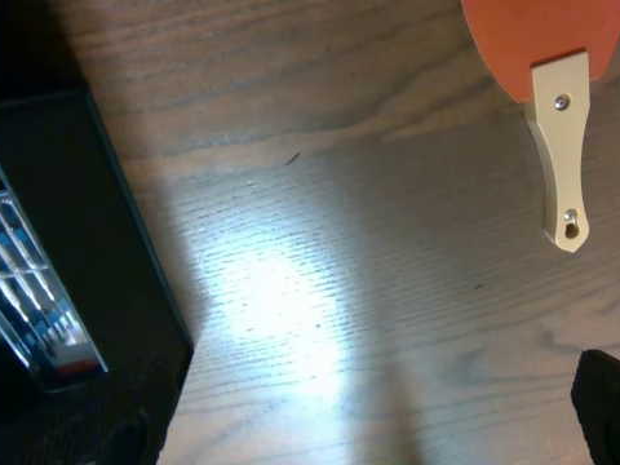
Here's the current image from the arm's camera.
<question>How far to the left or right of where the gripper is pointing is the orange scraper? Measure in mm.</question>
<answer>95 to the right</answer>
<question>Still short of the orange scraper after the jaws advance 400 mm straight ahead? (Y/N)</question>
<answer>N.</answer>
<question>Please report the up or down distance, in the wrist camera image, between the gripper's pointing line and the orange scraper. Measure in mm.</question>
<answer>72 up</answer>
